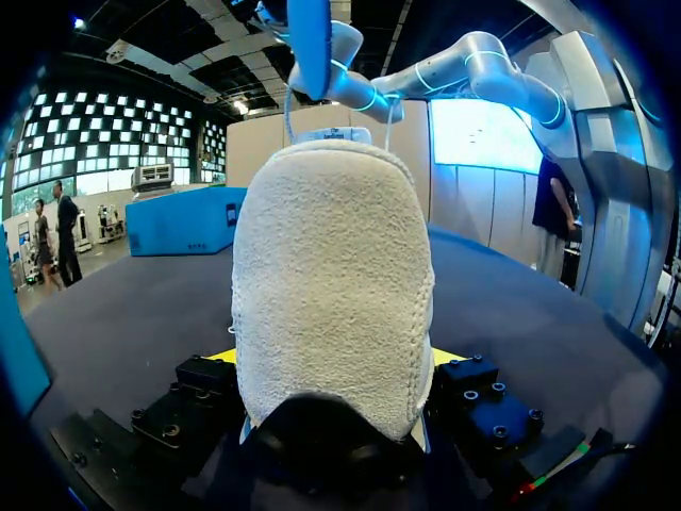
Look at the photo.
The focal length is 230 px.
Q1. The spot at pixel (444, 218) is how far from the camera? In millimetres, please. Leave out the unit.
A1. 2149

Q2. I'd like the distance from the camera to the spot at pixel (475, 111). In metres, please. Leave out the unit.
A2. 1.402

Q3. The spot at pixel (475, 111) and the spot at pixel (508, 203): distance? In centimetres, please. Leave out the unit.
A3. 111.2

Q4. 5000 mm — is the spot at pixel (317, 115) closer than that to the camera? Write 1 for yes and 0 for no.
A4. 1

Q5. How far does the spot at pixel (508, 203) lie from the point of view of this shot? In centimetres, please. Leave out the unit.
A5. 193.9

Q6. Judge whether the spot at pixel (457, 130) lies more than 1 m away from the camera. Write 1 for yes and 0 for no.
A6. 1

